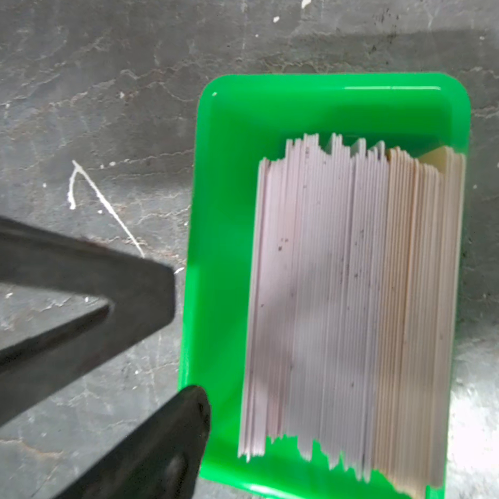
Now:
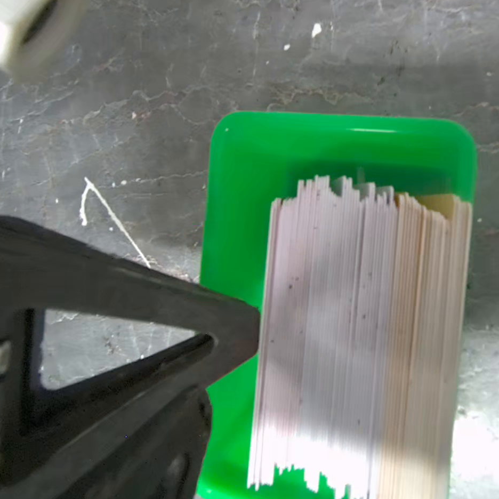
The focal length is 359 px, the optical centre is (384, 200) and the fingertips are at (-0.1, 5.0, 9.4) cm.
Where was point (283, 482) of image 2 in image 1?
[276, 452]
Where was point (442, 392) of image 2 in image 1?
[438, 349]
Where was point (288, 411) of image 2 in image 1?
[279, 377]
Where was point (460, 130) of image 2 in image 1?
[454, 83]
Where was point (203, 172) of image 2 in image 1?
[192, 149]
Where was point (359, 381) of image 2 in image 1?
[352, 343]
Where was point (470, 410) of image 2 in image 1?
[469, 382]
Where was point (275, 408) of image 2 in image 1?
[266, 374]
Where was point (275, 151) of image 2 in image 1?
[264, 118]
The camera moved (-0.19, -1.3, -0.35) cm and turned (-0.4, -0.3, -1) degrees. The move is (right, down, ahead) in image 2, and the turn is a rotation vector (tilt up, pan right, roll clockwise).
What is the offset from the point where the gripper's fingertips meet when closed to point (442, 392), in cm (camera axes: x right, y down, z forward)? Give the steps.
In image 1: (438, 349)
Lens distortion: small
Without the rotation = (438, 349) rotated by (0.4, 0.3, 1) degrees = (437, 347)
Parallax in y = 347 - 392 = -45 px
Pixels from centre = 347 - 200 = 147 px
Depth = (focal length · move down - pixels from centre · move ahead) / parallax = (359 · (-1.3) - 147 · (-0.35)) / (-45) = (-466.7 - (-51.45)) / (-45) = -415.25 / (-45) = 9.2 cm
Right of the camera ≈ 1.5 cm
Down from the camera ≈ 4.6 cm
Offset = (right, down, depth) - fingertips = (1.5, 4.6, 9.2) - (-0.1, 5.0, 9.4) = (1.6, -0.4, -0.2) cm
Between the fingers? yes
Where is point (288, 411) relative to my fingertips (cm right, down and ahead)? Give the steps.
In image 1: (279, 377)
Lens distortion: small
Without the rotation = (279, 377) rotated by (0.4, 0.3, 1) degrees = (278, 372)
Parallax in y = 372 - 411 = -39 px
Pixels from centre = 372 - 200 = 172 px
Depth = (focal length · move down - pixels from centre · move ahead) / parallax = (359 · (-1.3) - 172 · (-0.35)) / (-39) = (-466.7 - (-60.2)) / (-39) = -406.5 / (-39) = 10.4 cm
Right of the camera ≈ -2.8 cm
Down from the camera ≈ 5.7 cm
Offset = (right, down, depth) - fingertips = (-2.8, 5.7, 10.4) - (-0.1, 5.0, 9.4) = (-2.7, 0.7, 1.0) cm
Between the fingers? maybe
